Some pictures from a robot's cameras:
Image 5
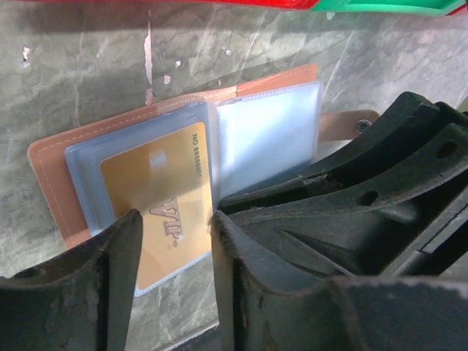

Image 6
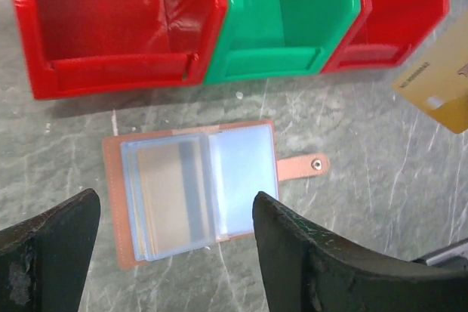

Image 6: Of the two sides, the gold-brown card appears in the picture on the right.
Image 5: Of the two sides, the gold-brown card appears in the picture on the left.
